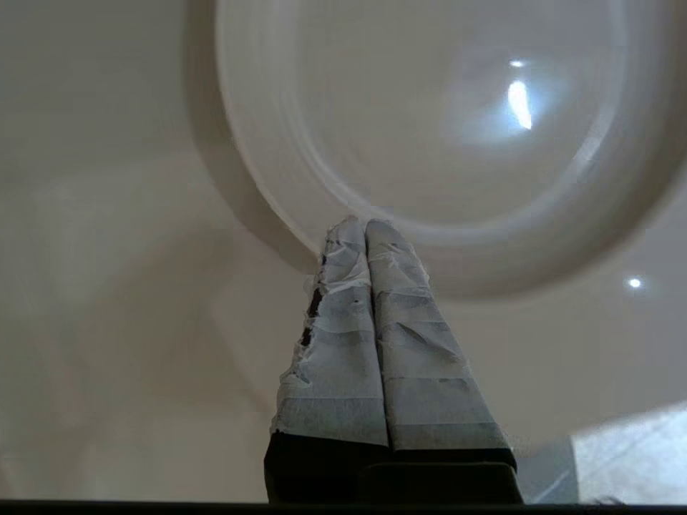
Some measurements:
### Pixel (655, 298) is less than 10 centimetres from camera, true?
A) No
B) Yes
A

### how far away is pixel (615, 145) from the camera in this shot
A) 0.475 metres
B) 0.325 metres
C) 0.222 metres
C

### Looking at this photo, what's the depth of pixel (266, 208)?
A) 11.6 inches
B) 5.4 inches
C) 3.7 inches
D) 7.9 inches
D

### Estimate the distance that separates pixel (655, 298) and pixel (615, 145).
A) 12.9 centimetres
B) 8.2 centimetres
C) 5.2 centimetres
B

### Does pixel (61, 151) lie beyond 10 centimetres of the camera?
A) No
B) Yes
B

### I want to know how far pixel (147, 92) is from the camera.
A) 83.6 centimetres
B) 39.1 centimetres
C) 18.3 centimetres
C

